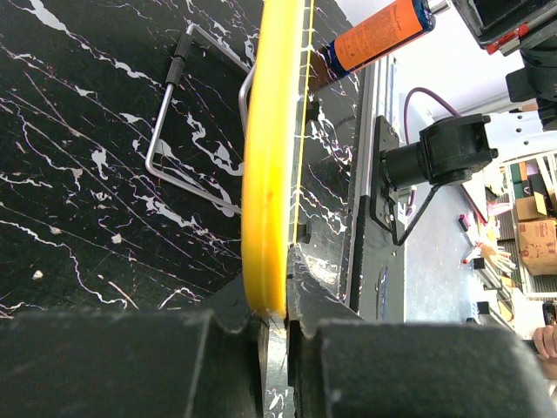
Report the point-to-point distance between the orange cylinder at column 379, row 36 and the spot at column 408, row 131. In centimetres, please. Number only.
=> 26.2
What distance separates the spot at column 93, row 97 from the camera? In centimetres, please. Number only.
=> 23.4
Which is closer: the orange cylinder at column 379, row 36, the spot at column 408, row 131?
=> orange cylinder at column 379, row 36
